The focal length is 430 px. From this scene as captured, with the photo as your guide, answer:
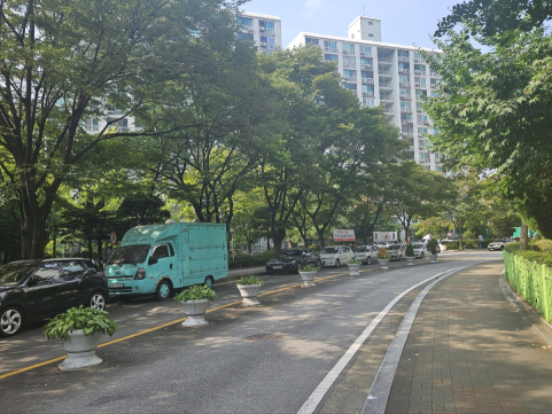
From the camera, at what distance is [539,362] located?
5.81m

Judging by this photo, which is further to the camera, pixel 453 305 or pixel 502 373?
pixel 453 305

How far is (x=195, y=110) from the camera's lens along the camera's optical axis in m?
19.1

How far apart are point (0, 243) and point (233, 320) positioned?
62.3 feet

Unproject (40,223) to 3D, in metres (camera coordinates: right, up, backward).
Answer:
(-8.08, -0.55, -15.13)

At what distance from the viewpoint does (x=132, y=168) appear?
2065 centimetres

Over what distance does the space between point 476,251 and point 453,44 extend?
156 feet

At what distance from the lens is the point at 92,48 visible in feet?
49.3

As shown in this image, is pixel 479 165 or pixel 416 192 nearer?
pixel 479 165

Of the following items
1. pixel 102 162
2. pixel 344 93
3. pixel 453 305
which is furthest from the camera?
pixel 344 93

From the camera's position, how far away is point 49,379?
616 centimetres

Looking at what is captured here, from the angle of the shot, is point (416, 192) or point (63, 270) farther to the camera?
point (416, 192)

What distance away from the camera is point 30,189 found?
48.4 ft

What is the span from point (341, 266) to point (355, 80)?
2087 inches

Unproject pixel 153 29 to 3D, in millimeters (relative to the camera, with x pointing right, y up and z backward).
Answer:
(-3831, 5568, -13634)

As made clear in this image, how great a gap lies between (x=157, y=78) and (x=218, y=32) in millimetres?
2585

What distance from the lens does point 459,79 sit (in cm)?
1261

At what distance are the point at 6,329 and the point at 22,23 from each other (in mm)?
9521

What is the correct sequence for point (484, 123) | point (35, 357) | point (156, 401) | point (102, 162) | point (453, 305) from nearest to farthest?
point (156, 401) < point (484, 123) < point (35, 357) < point (453, 305) < point (102, 162)

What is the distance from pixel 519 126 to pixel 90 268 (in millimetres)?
10885

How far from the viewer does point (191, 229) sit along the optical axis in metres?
16.2

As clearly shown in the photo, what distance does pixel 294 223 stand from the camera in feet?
137

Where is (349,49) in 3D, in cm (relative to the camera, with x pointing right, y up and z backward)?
(1328, 2831, -7713)
